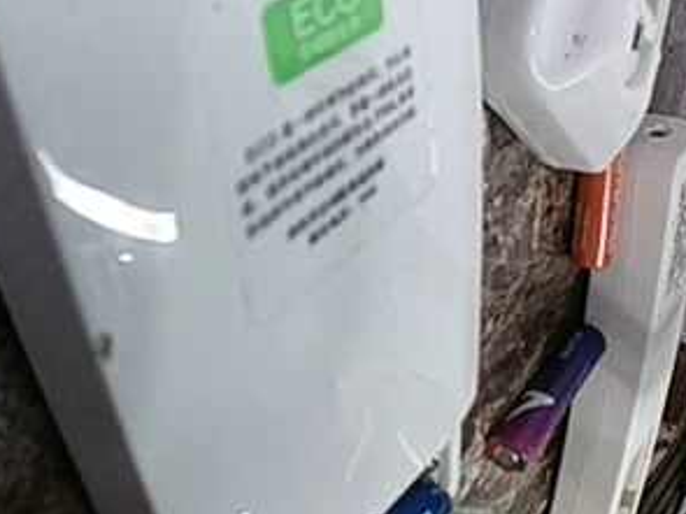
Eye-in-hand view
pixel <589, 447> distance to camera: 20.5 centimetres
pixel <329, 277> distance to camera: 7.3 centimetres
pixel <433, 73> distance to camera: 7.7 centimetres
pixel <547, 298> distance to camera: 17.4 centimetres
